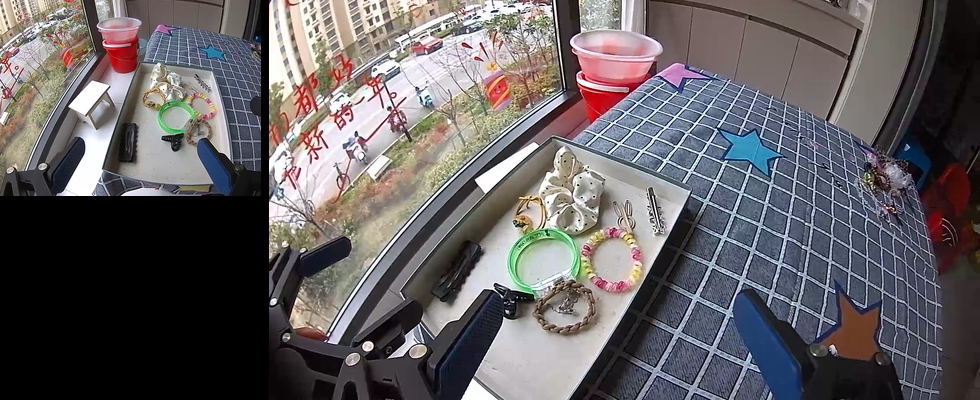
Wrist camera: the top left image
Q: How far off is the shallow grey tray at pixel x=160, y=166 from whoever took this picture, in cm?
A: Roughly 21 cm.
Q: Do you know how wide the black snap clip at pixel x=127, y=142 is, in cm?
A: Probably around 3 cm.
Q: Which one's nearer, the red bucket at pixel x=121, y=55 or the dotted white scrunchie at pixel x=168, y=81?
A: The dotted white scrunchie is closer to the camera.
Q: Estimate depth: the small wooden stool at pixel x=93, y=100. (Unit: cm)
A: Maybe 83 cm.
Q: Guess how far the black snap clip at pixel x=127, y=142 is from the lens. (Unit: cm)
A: 23 cm.
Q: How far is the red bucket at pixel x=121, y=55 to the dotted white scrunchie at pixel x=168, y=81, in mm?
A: Estimated: 912 mm.
